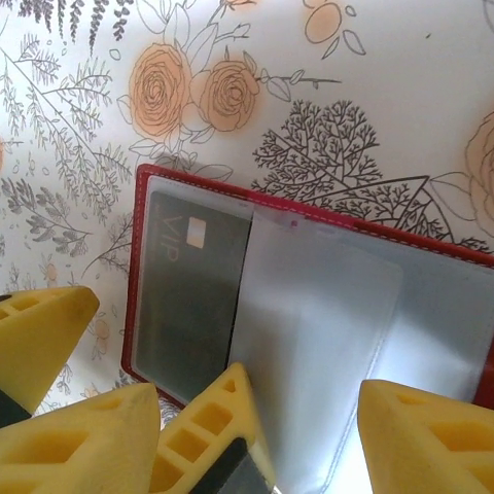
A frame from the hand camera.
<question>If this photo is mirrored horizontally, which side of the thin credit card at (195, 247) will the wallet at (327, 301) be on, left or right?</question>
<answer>left</answer>
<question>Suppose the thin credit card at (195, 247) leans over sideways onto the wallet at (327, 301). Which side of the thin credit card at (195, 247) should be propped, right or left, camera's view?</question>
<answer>right</answer>
